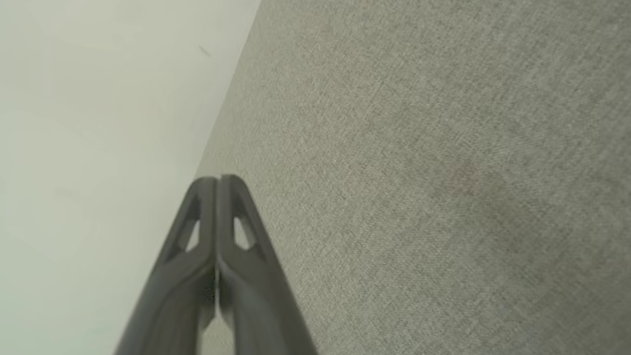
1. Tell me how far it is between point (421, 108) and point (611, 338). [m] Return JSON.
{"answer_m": 0.103}
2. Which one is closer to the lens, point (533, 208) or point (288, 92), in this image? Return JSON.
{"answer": "point (533, 208)"}
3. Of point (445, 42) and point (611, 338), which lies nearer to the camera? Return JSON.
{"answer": "point (611, 338)"}
